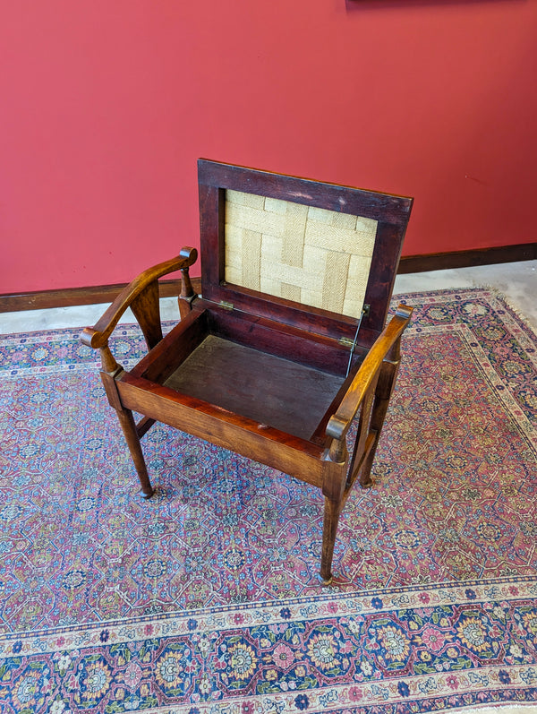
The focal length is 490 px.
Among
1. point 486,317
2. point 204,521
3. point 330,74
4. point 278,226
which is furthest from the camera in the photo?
point 486,317

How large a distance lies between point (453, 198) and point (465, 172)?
153 mm

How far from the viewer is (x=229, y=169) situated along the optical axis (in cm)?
156

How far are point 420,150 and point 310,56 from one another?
0.78 meters

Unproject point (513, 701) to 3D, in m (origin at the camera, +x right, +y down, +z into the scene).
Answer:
(0.73, 1.03, 1.48)

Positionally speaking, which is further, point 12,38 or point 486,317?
point 486,317

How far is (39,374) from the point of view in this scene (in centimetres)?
250

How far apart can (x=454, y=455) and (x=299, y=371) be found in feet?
2.79

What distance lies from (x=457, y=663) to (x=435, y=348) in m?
1.47

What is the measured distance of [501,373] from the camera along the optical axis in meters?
2.46

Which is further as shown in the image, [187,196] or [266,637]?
[187,196]

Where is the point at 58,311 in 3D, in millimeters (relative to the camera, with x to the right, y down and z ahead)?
(-1228, -267, 2881)

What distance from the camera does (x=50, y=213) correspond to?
8.54ft

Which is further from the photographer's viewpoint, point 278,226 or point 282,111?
point 282,111

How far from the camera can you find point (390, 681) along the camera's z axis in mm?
1521

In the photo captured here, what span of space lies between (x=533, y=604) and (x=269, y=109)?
2.36 metres

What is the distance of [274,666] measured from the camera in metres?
1.55

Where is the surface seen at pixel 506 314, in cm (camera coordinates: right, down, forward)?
(135, -24, 279)

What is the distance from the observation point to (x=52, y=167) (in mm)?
2465

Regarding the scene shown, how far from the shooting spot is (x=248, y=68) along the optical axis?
90.0 inches

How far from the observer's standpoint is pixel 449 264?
3.12 meters

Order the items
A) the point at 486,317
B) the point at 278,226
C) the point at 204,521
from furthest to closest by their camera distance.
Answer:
the point at 486,317 → the point at 204,521 → the point at 278,226

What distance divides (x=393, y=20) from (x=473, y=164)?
0.91 metres
